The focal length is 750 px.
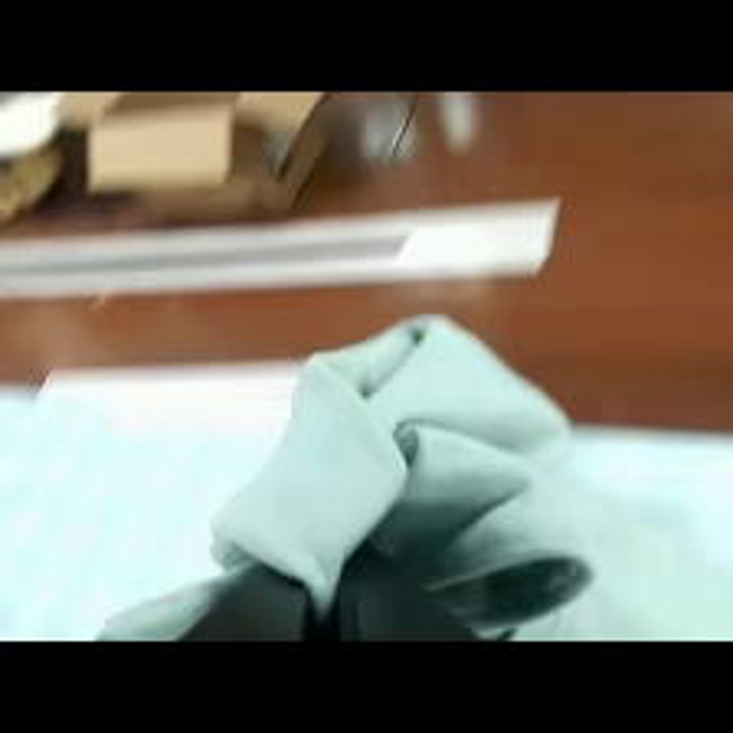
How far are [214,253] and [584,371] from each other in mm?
555

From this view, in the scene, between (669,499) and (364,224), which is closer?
(669,499)

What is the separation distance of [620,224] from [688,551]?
0.403 meters

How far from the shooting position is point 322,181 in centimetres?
108.1

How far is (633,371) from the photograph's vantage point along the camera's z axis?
2.321 feet

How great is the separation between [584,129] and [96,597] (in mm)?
812

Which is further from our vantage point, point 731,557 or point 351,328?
point 351,328

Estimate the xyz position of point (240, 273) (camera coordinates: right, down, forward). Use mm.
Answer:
(-105, -181, 1013)

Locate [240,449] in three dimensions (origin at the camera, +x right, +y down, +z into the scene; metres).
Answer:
(-0.084, 0.046, 0.811)

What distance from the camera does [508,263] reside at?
0.857 m

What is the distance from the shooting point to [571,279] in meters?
0.808

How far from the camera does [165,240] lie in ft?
3.679

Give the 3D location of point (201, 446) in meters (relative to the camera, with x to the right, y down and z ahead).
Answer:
(-0.130, 0.044, 0.835)

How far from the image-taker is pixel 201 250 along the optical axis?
107.4cm

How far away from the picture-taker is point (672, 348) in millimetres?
709

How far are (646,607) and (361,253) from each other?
552 millimetres

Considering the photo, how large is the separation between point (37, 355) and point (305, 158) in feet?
1.544

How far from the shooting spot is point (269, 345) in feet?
2.971

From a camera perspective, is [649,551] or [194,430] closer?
[649,551]

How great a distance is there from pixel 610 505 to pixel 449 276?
348 millimetres

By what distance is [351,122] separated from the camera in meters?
1.151
